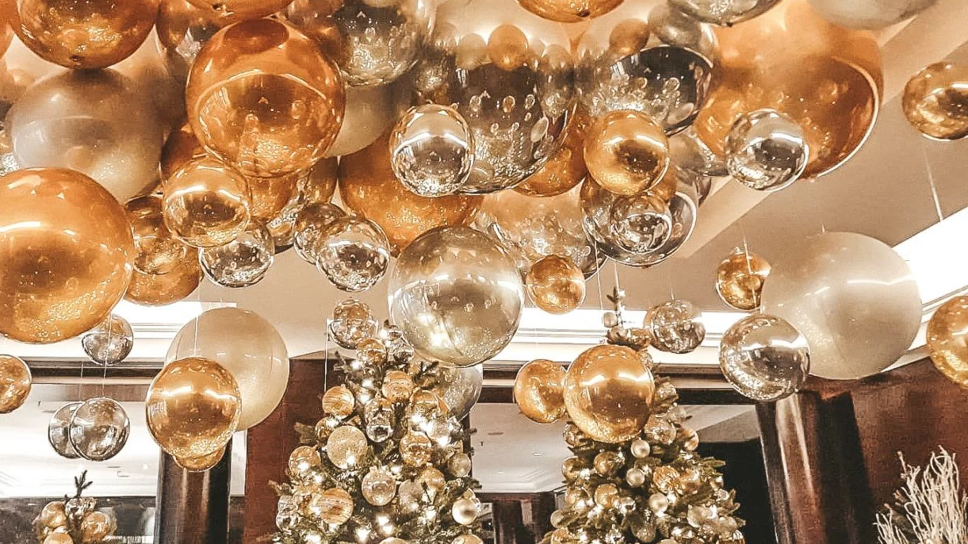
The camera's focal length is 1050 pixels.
How about the small silver balloon at 431,151, does it exceed 40 centimetres across? (yes/no)
No.

For a two-finger grasp, how wide is the small gold balloon at 625,152? A rough figure will do. Spell it out.
Twenty centimetres.

Compute the norm of the vector from the small silver balloon at 431,151 to the large gold mirrored balloon at 797,81. A rough figure will do. Spell it out.
One hundred two centimetres.

